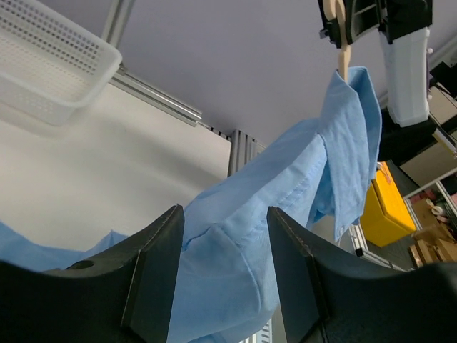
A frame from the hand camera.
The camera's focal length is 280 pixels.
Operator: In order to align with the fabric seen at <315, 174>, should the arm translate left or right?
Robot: Right.
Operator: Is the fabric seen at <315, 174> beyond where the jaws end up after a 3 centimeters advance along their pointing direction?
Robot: Yes.
